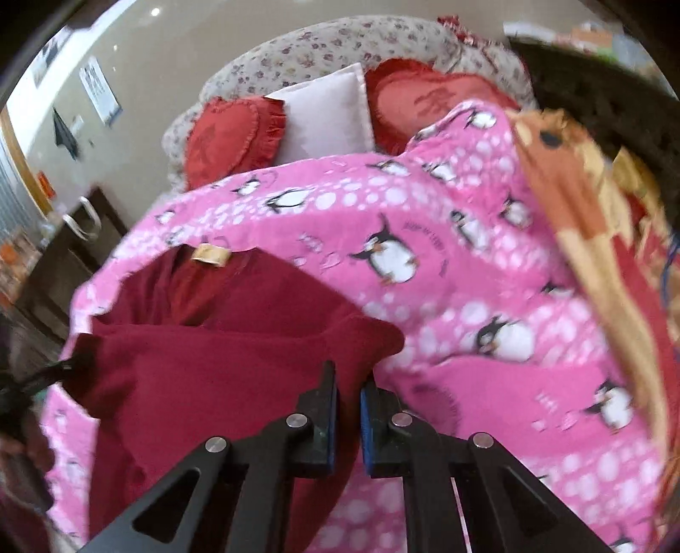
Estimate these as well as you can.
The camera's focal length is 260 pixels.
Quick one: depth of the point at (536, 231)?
0.232 m
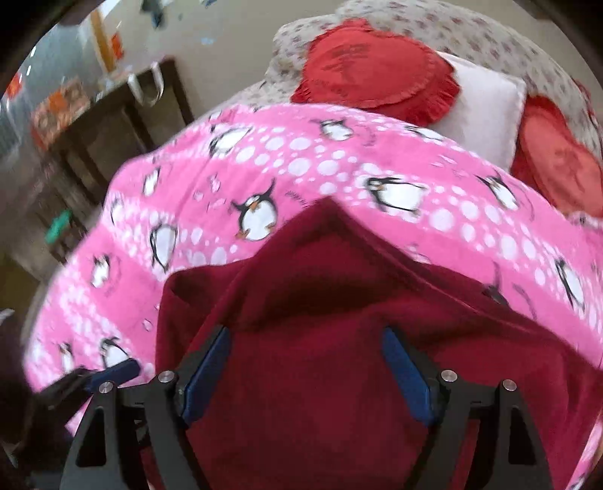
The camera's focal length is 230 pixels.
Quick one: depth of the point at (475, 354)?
0.098 m
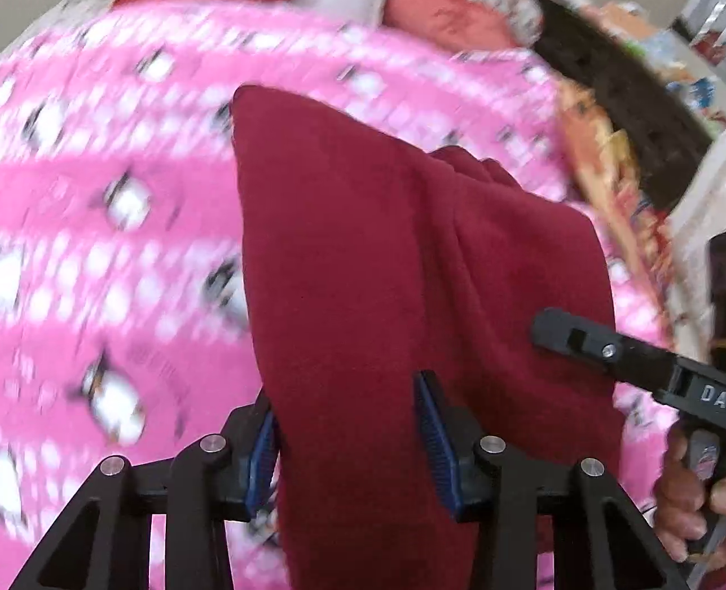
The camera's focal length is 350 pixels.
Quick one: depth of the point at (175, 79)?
0.221 m
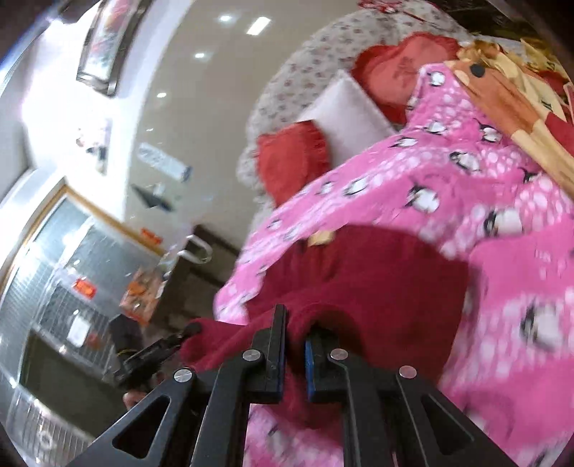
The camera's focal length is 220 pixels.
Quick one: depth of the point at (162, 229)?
2.115 m
